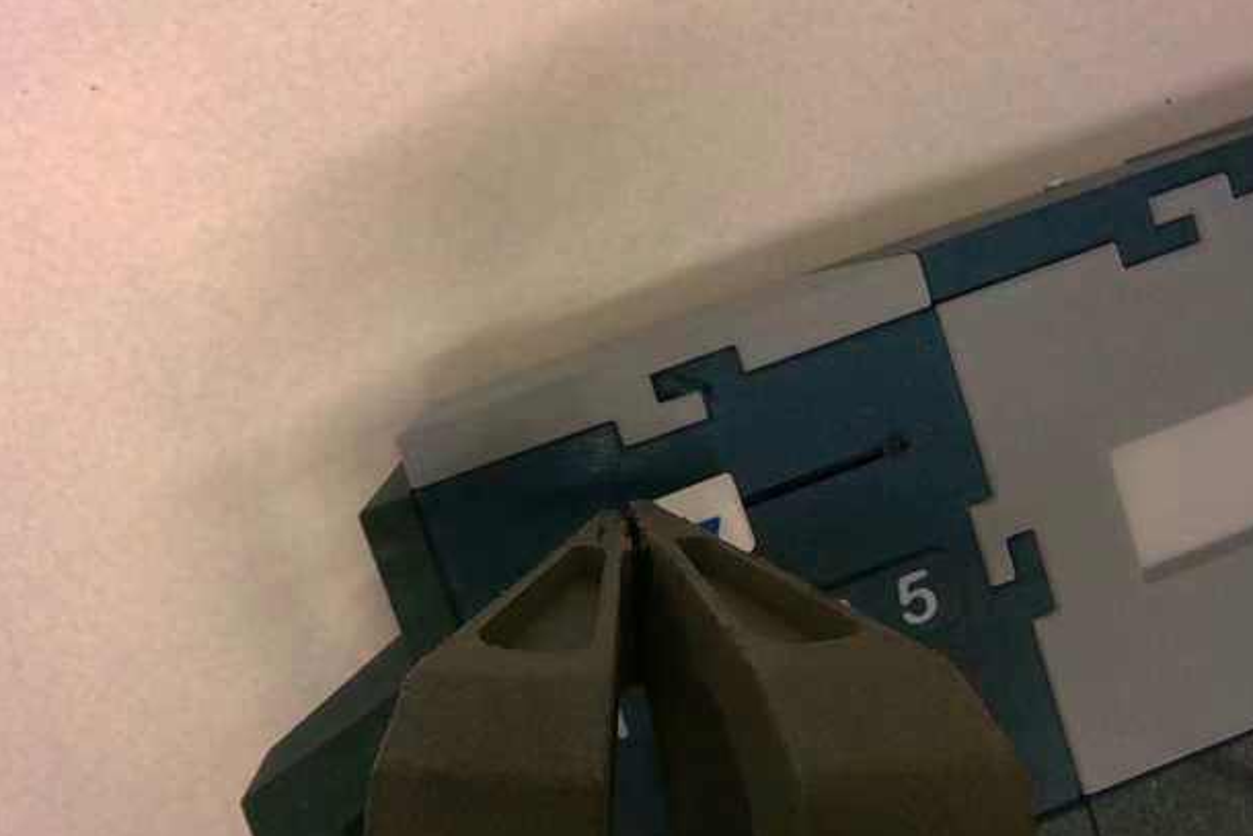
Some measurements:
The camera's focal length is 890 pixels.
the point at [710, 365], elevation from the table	3.4 inches
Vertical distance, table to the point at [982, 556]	3.4 inches
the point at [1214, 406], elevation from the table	3.4 inches
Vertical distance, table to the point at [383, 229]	0.0 inches
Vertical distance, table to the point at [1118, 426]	3.4 inches
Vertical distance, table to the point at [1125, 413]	3.4 inches
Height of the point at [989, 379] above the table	3.4 inches
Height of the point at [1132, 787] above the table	3.4 inches
